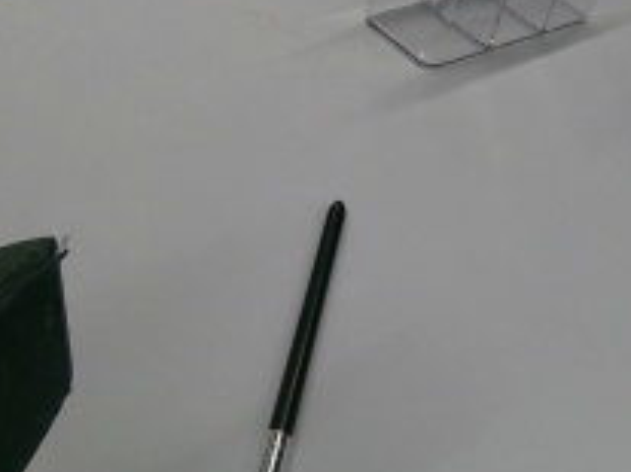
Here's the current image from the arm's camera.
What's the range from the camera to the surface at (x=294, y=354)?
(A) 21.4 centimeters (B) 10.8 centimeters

A

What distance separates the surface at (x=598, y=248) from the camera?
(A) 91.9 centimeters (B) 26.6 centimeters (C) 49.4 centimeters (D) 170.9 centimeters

B

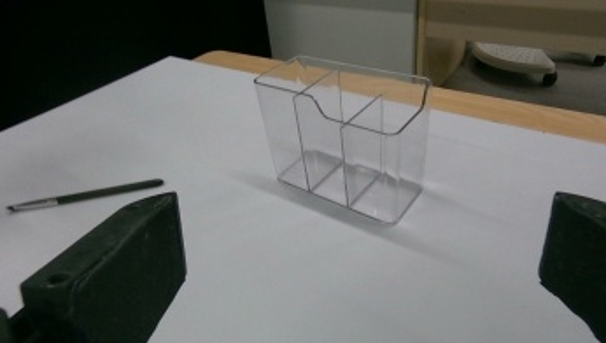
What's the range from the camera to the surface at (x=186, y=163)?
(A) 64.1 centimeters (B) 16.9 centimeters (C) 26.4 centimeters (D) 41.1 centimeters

D

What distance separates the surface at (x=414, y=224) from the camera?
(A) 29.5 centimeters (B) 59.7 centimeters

A

